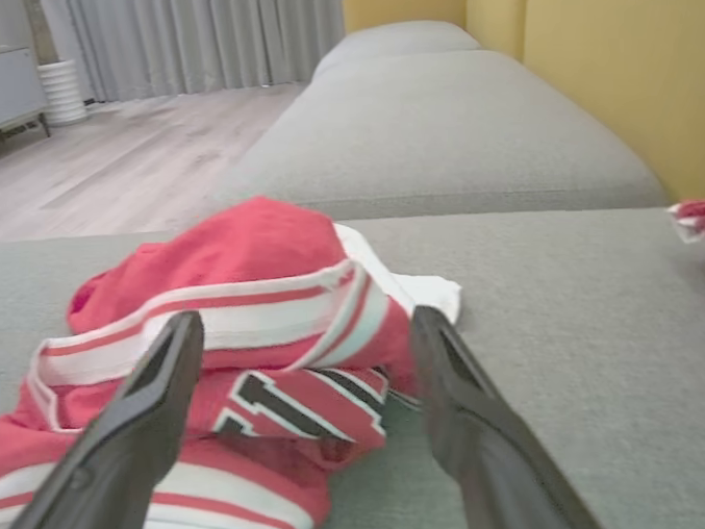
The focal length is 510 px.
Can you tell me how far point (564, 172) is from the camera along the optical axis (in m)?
0.603

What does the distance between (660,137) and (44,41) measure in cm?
342.7

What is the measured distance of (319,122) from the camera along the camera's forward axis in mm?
831

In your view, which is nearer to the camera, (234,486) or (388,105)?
(234,486)

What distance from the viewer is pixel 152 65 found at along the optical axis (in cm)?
362.9

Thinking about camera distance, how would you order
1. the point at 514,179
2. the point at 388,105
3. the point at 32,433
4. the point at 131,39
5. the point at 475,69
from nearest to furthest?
the point at 32,433, the point at 514,179, the point at 388,105, the point at 475,69, the point at 131,39

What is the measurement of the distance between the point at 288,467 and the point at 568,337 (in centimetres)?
16.5

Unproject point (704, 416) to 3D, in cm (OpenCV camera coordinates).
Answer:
(14.5, 6.3, 22.2)

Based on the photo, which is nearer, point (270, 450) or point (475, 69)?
point (270, 450)

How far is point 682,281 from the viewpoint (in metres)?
0.315

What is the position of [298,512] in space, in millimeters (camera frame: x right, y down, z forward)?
(-17, 79, 159)

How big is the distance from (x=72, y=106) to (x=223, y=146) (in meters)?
1.521

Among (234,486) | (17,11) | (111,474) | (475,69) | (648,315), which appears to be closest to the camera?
(111,474)

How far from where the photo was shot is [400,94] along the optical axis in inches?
37.05

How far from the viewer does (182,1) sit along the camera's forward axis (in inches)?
135.72

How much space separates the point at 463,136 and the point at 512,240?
0.336 m

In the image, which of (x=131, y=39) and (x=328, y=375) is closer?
(x=328, y=375)

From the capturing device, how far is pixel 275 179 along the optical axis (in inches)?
25.87

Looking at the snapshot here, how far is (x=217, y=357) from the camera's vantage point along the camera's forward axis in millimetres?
165

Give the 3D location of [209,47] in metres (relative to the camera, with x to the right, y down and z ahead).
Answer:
(-1.002, -1.522, 3.564)

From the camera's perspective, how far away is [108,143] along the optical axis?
2545 mm

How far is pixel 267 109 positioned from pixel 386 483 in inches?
113.24

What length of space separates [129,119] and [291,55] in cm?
119.3
